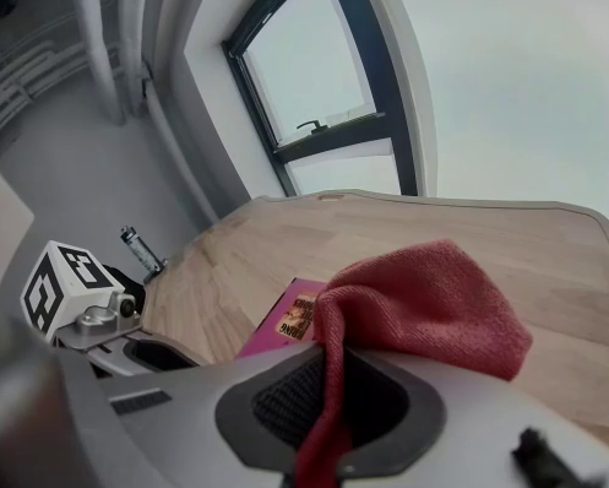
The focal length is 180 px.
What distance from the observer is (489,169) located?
1.470 ft

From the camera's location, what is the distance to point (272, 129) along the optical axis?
1153 mm

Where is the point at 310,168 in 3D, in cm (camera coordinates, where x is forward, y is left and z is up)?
(115.7, -3.1, 49.0)

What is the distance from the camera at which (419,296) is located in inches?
3.32

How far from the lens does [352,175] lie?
3.127 feet

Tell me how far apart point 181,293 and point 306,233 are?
387 mm

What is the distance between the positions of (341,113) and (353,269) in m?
0.961

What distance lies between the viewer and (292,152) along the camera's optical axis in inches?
44.69

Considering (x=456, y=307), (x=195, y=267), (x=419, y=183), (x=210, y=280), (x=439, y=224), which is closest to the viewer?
(x=456, y=307)

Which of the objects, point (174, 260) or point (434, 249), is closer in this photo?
point (434, 249)

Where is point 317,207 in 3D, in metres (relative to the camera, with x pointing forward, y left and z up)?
(0.545, -0.039, 0.108)

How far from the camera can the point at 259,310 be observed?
0.284 metres

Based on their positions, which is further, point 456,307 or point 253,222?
point 253,222

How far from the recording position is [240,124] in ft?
3.556

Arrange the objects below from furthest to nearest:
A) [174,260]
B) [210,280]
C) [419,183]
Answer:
[174,260]
[419,183]
[210,280]

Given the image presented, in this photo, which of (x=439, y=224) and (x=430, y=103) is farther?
(x=430, y=103)

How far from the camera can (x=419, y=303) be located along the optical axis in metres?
0.084

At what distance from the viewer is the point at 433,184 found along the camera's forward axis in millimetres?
660

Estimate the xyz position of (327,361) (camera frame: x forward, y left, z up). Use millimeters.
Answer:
(88, -11, -63)

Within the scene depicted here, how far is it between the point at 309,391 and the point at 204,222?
1.947m

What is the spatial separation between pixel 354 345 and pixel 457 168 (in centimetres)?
81.0

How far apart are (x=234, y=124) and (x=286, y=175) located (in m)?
0.492

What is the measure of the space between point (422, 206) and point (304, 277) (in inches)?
10.76
